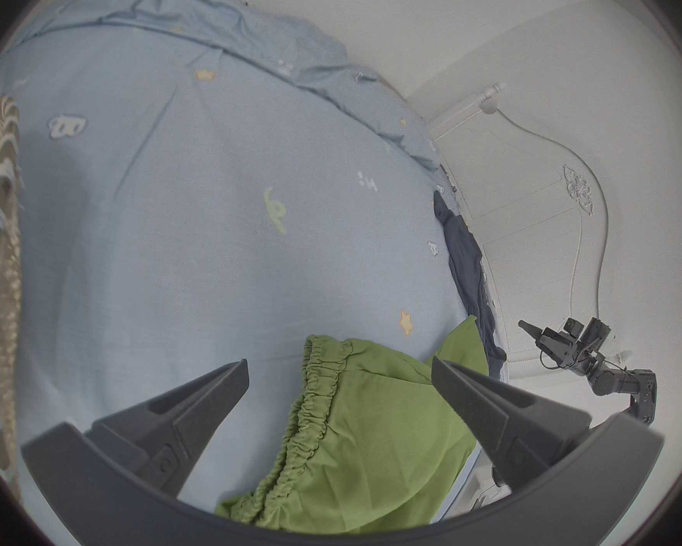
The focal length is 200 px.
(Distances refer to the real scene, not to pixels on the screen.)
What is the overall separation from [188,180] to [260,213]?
0.234 feet

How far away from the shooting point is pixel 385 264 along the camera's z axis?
0.29 metres

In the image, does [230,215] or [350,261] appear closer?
[230,215]

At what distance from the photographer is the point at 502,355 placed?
0.52m

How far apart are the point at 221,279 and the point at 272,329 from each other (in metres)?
0.06

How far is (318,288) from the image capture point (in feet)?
0.64

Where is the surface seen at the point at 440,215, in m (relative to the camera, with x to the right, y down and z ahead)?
(0.295, -0.168, 0.544)

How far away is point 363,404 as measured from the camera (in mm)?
143

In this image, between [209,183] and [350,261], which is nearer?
[209,183]

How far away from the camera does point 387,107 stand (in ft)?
1.46

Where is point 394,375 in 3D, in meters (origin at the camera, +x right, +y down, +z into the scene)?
(0.047, 0.092, 0.165)

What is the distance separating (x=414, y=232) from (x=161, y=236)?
404 millimetres

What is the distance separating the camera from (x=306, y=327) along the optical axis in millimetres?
174

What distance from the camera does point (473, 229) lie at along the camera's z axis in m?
0.83

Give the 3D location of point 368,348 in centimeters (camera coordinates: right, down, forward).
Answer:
(2.3, 6.3, 16.2)

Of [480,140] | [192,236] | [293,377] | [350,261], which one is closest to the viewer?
[192,236]

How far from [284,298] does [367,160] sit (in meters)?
0.33

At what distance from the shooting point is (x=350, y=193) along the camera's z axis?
28.2cm

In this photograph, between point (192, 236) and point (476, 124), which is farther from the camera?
point (476, 124)

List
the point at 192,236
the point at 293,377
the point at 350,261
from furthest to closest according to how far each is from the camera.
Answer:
1. the point at 350,261
2. the point at 293,377
3. the point at 192,236

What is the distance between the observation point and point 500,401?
0.05 m

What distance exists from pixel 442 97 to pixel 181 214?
163.1 centimetres

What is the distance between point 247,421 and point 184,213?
163 mm
